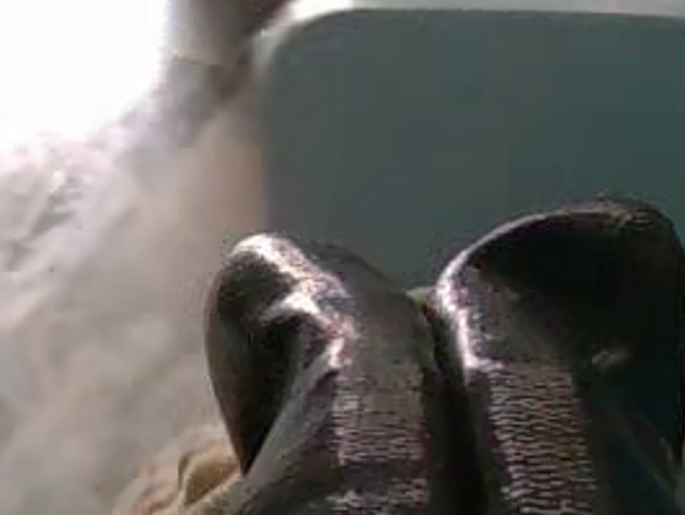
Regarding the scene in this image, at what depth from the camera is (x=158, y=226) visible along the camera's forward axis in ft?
3.797

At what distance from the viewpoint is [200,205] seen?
118.4 cm

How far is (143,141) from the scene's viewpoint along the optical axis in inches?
49.14

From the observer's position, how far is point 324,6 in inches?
14.42

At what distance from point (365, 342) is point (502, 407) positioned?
1.5cm

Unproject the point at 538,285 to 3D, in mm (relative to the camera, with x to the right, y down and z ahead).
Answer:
(17, 3, 91)

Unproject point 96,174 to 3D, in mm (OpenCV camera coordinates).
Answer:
(-277, -92, 1204)

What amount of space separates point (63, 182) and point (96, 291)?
0.562ft

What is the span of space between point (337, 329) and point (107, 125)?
4.019 feet

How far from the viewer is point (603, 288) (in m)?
0.089

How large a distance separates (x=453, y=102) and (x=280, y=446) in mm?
318

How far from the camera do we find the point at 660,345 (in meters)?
0.089

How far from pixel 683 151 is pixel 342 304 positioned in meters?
0.332

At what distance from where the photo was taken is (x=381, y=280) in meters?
0.095

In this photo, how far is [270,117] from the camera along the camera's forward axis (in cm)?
38.0

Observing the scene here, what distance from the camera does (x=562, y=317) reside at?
0.291 ft

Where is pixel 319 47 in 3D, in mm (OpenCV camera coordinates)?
(-8, -72, 366)
